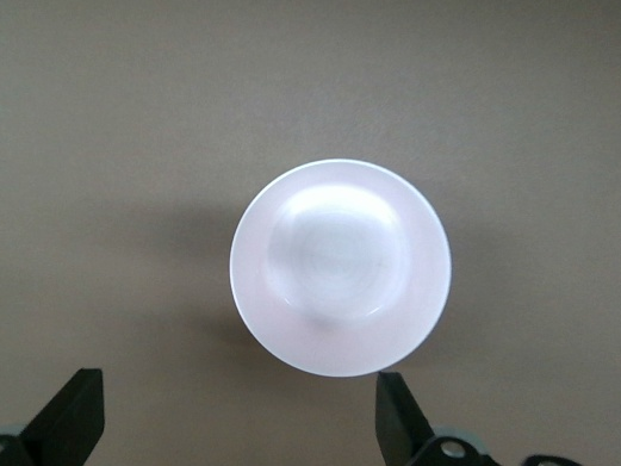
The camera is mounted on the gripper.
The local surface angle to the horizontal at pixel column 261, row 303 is 66 degrees.
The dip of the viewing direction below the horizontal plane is 83 degrees.
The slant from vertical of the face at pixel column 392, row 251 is 85 degrees.
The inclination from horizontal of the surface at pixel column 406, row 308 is 72 degrees.
